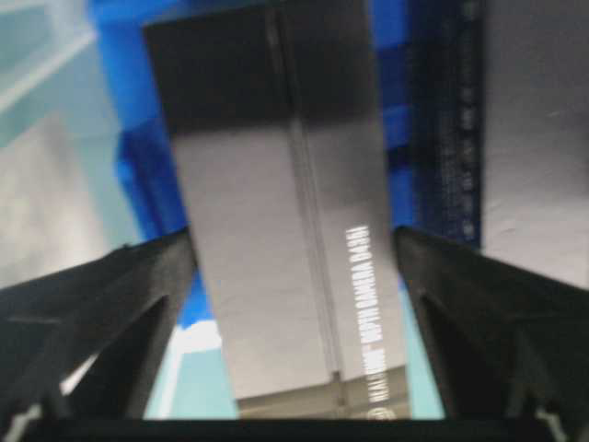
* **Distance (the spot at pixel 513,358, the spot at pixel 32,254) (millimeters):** 115
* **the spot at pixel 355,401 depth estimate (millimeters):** 179
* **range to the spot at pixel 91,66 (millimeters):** 206
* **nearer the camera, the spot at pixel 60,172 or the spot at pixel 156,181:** spot at pixel 60,172
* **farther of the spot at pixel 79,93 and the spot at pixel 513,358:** spot at pixel 79,93
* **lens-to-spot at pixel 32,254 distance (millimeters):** 148
